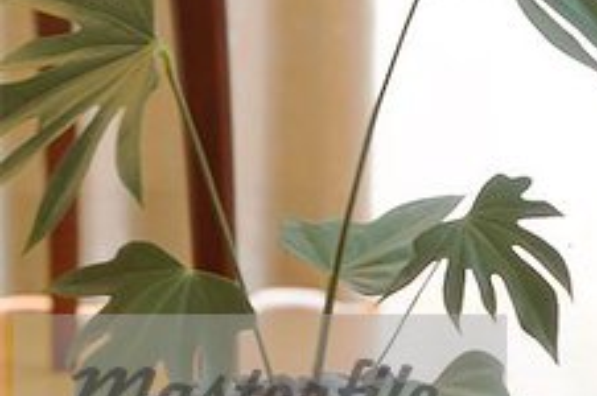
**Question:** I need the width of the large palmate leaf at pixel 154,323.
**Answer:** Roughly 0.3 feet

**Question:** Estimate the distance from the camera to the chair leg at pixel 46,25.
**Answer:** Roughly 9.4 feet

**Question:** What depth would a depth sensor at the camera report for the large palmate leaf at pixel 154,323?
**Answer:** Roughly 6.5 feet

